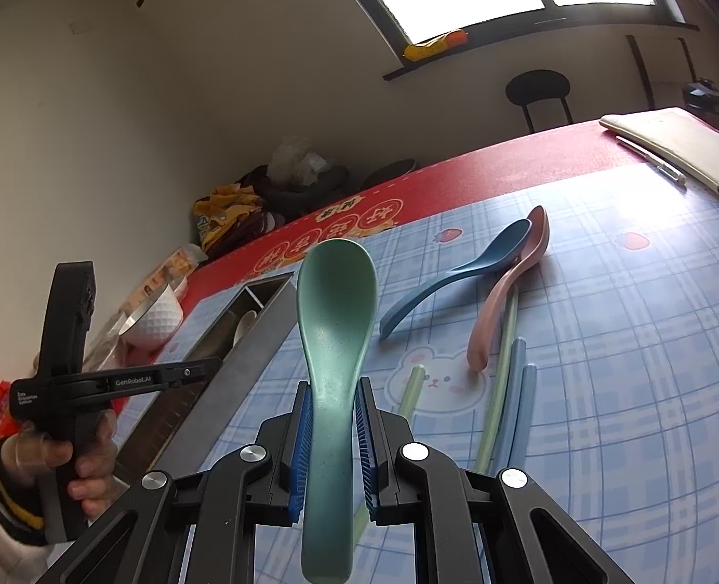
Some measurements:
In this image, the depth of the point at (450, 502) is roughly 5.7cm.
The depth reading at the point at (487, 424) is 14.3cm.
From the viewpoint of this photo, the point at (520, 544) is 4.2cm away.
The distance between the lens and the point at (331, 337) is 13.1cm.
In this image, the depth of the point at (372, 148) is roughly 119.1cm.
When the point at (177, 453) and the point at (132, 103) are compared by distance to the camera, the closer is the point at (177, 453).
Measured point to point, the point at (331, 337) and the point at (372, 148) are 121.5cm apart.
